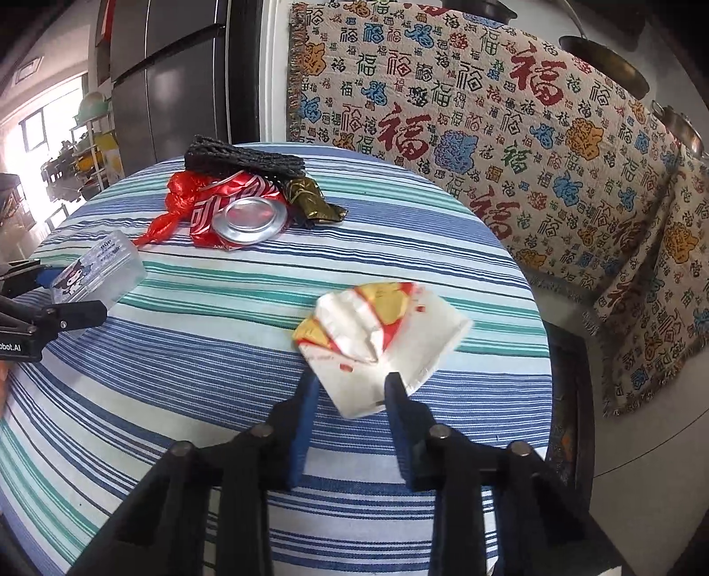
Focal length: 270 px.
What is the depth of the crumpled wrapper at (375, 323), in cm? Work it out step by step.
Real span ~ 7.2 cm
Opposite edges: (352, 288), (419, 388)
Apparent span = sqrt((419 - 352)**2 + (388 - 288)**2) = 120 px
Distance from the camera = focal length * real span / apparent span = 270 * 7.2 / 120 = 16.2 cm
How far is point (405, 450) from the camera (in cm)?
7.5
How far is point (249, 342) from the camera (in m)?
0.154
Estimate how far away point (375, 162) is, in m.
0.386
